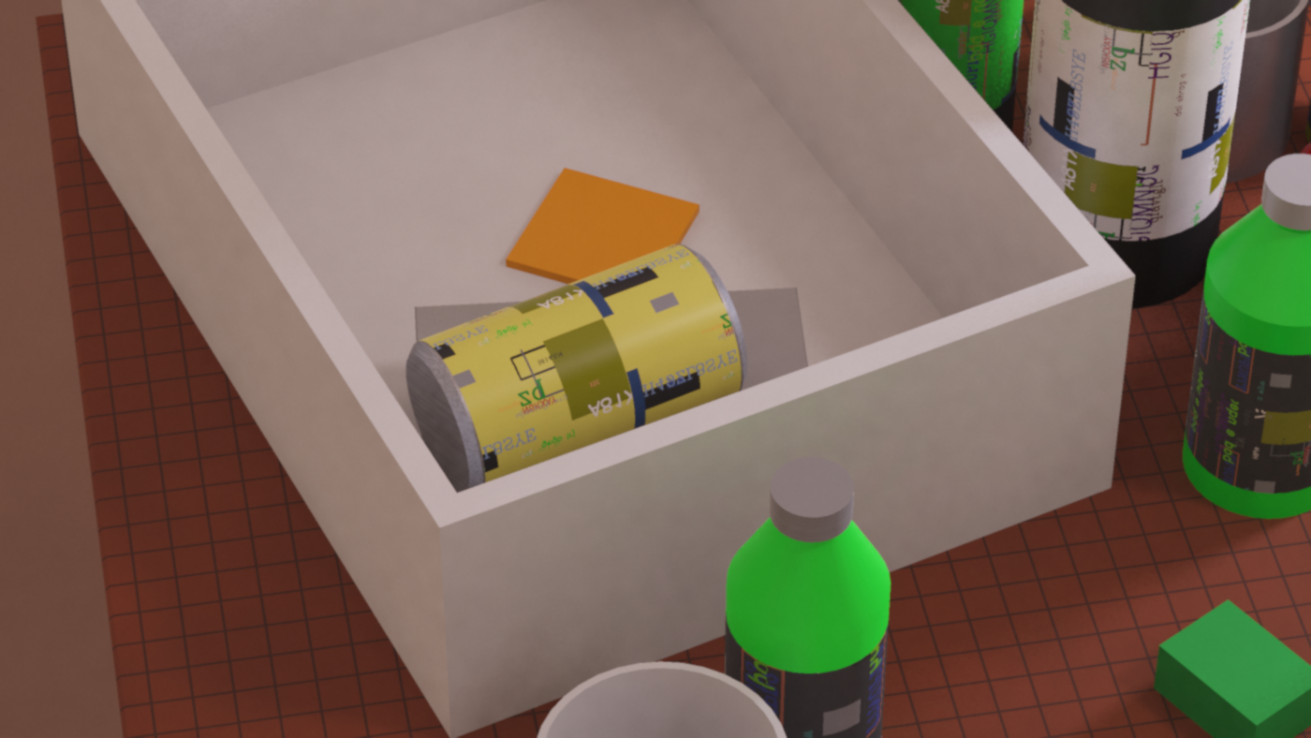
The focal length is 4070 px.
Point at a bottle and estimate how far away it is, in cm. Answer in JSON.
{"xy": [811, 608], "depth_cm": 146.1}
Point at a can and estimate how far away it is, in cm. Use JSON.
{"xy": [576, 366], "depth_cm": 157.3}
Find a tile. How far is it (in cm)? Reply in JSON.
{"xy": [596, 228], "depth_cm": 178.1}
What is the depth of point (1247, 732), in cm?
156.2
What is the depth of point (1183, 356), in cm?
173.4
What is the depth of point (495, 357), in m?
1.568
